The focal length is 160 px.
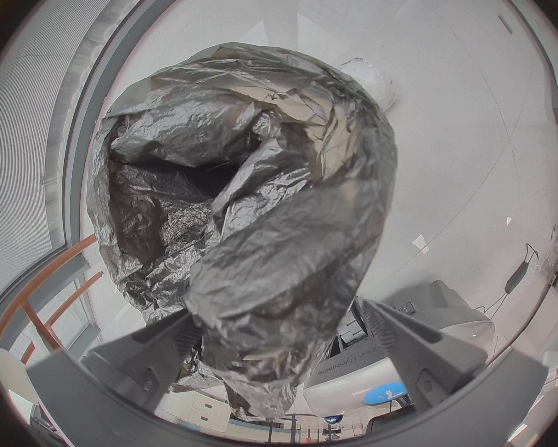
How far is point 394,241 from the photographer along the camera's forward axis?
0.323 metres

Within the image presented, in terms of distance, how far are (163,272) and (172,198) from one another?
0.076m

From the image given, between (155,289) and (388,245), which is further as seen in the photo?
(388,245)

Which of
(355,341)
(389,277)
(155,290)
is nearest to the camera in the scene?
(155,290)

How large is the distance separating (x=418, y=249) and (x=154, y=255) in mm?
503

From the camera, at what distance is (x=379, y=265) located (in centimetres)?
34.5

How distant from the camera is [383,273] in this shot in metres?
0.350

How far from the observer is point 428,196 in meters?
0.278

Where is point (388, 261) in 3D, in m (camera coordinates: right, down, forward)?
(0.261, 0.092, 0.340)

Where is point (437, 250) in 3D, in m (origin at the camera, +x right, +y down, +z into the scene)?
(0.413, 0.070, 0.315)

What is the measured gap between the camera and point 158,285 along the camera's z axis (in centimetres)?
13.9

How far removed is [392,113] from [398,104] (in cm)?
2.6

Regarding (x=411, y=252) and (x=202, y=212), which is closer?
(x=202, y=212)

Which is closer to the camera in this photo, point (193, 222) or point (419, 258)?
point (193, 222)

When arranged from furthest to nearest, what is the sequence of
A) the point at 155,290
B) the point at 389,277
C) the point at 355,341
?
the point at 389,277
the point at 355,341
the point at 155,290

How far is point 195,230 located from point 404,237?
406 mm

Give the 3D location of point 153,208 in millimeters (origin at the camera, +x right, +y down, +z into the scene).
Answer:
(-116, -14, 130)

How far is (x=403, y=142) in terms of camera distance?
0.826ft

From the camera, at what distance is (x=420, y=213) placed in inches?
11.54

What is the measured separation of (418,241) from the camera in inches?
12.39

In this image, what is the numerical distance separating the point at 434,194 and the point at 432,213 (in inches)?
1.71

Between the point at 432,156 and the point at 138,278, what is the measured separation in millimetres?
516

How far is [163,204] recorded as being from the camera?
0.446 ft
